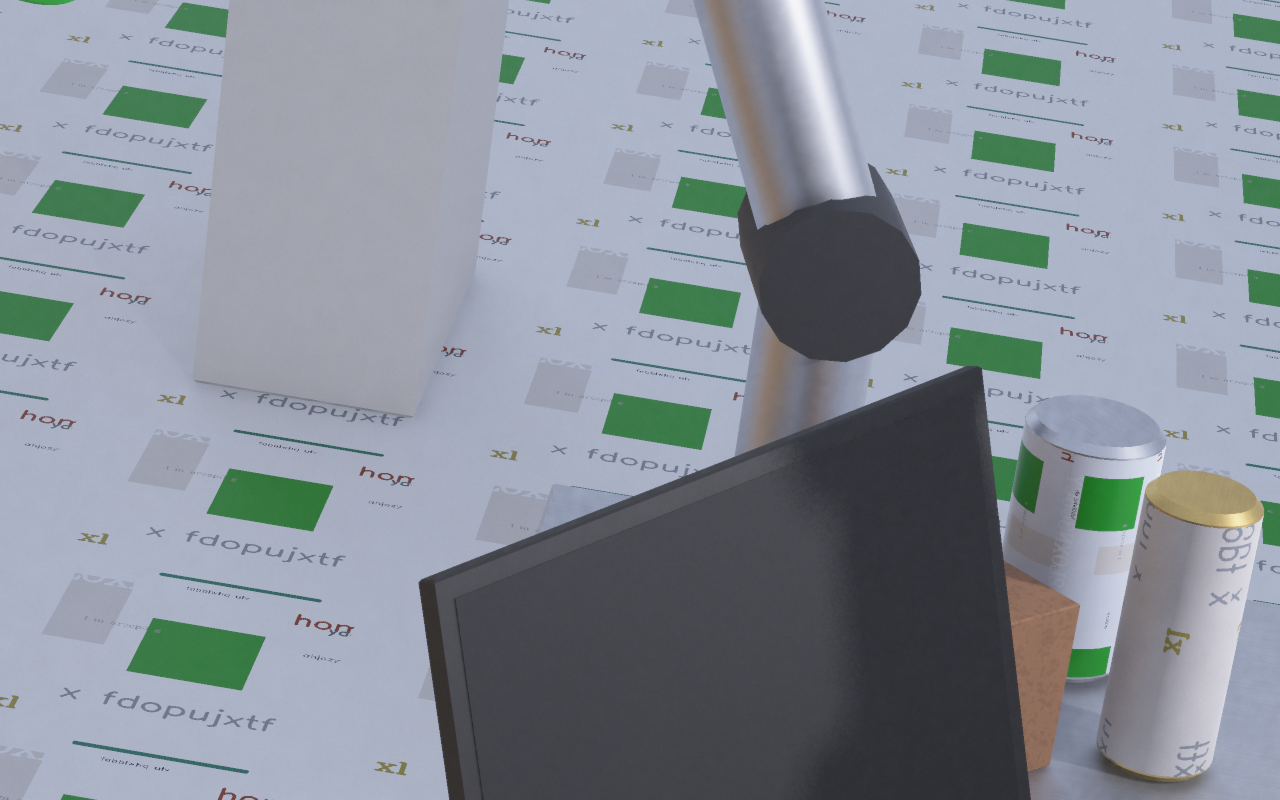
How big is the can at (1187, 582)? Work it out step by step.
True size ≈ 14.1 cm
Endpoints: (1148, 779), (1210, 473)
Apparent size = √((1210 - 1148)² + (779 - 473)²) = 312 px
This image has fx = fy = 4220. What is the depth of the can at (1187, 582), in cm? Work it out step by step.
Depth = focal length · true size / apparent size = 4220 · 14.1 / 312 = 190.7 cm
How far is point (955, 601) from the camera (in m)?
1.75
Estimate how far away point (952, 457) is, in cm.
174.7
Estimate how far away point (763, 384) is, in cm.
198.4
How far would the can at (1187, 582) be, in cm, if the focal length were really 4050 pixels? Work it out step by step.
Depth = focal length · true size / apparent size = 4050 · 14.1 / 312 = 183.0 cm
